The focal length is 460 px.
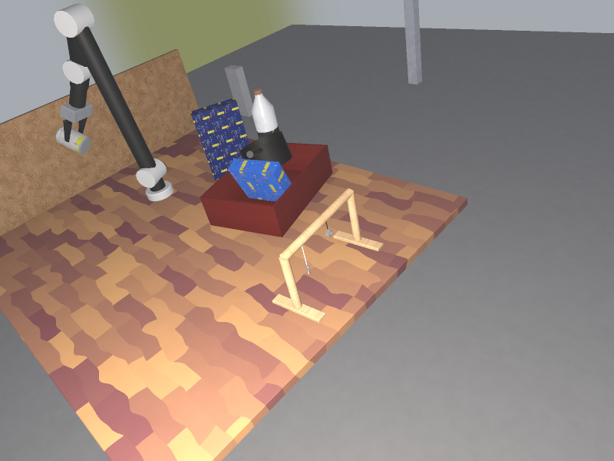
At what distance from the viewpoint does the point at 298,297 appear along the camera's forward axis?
1.20 metres

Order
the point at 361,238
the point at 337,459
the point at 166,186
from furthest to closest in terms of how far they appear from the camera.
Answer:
the point at 166,186 > the point at 337,459 > the point at 361,238

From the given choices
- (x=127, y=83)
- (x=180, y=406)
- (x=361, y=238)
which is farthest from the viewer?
(x=127, y=83)

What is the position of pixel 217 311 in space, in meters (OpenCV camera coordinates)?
(-0.249, 0.226, 1.286)

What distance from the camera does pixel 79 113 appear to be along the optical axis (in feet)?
5.68

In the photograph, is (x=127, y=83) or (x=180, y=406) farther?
(x=127, y=83)

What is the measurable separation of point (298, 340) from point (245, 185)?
69.9cm

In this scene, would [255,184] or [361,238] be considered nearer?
[361,238]

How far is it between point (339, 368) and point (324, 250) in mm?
854

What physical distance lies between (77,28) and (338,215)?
102.7 centimetres

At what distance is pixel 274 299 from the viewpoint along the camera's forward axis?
1263 millimetres

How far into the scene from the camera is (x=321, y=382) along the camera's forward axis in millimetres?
2013

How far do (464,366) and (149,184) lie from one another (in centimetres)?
149.3

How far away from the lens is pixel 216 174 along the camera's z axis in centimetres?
188.6

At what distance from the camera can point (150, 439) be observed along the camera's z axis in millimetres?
1010

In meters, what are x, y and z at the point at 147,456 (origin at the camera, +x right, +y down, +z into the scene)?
(-0.338, 0.478, 0.979)

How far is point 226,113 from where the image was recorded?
177.0 centimetres

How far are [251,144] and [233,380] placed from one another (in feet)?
3.12

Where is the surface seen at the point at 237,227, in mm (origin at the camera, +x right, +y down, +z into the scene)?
(-238, -9, 1579)

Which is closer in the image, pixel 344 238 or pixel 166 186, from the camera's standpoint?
pixel 344 238

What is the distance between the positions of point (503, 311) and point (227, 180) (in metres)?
1.39

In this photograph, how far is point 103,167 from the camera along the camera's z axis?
2.10 meters

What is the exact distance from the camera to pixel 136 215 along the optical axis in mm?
1797
